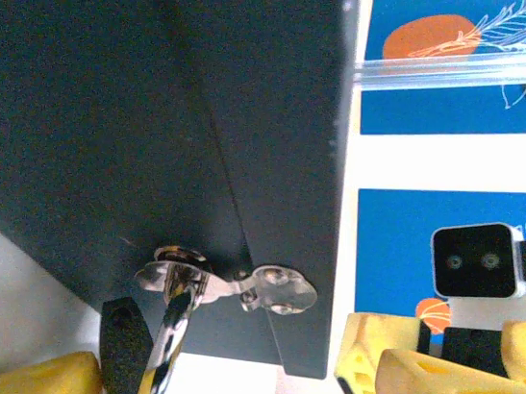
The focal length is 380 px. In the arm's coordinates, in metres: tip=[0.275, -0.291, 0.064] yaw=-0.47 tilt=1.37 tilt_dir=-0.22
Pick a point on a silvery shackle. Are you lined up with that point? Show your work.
Silvery shackle: pixel (167, 336)
Where the gripper would land if lowered straight down: (141, 360)
Offset right in the image: about -0.006 m (as if seen from straight overhead; perspective puts the point's pixel right of the landing spot)
Offset up in the image: about 0.010 m
Image right, in the arm's axes = (cos(yaw), sin(yaw)) = (cos(-0.47), sin(-0.47)) = (0.892, -0.453)
Image up, in the arm's axes = (-sin(yaw), cos(yaw)) = (0.453, 0.892)
Move = offset right * image right + offset up * image up = -0.006 * (0.892, -0.453) + 0.010 * (0.453, 0.892) = (-0.001, 0.012) m
Target = tip + move = (0.275, -0.291) + (-0.001, 0.012) = (0.274, -0.279) m
Length of the move = sqrt((-0.001)^2 + 0.012^2) = 0.012 m
Lined up (within 0.02 m)? 0.012 < 0.02, so yes
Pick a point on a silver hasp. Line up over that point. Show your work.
Silver hasp: pixel (254, 286)
Where the gripper would land if lowered straight down: (141, 360)
Offset right in the image: about 0.008 m
Offset up in the image: about 0.019 m
Image right, in the arm's axes = (cos(yaw), sin(yaw)) = (cos(-0.47), sin(-0.47)) = (0.892, -0.453)
Image up, in the arm's axes = (-sin(yaw), cos(yaw)) = (0.453, 0.892)
Move = offset right * image right + offset up * image up = 0.008 * (0.892, -0.453) + 0.019 * (0.453, 0.892) = (0.016, 0.013) m
Target = tip + move = (0.275, -0.291) + (0.016, 0.013) = (0.291, -0.278) m
Length of the move = sqrt(0.016^2 + 0.013^2) = 0.021 m
Lined up to begin with (within 0.02 m)? 0.021 >= 0.02, so no
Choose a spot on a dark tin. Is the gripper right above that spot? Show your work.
Dark tin: pixel (114, 135)
Where the gripper would land if lowered straight down: (141, 360)
Offset right in the image: about -0.025 m
Offset up in the image: about 0.056 m
Image right, in the arm's axes = (cos(yaw), sin(yaw)) = (cos(-0.47), sin(-0.47)) = (0.892, -0.453)
Image up, in the arm's axes = (-sin(yaw), cos(yaw)) = (0.453, 0.892)
Move = offset right * image right + offset up * image up = -0.025 * (0.892, -0.453) + 0.056 * (0.453, 0.892) = (0.003, 0.061) m
Target = tip + move = (0.275, -0.291) + (0.003, 0.061) = (0.278, -0.230) m
Length of the move = sqrt(0.003^2 + 0.061^2) = 0.061 m
Lined up (within 0.02 m)? 0.061 >= 0.02, so no
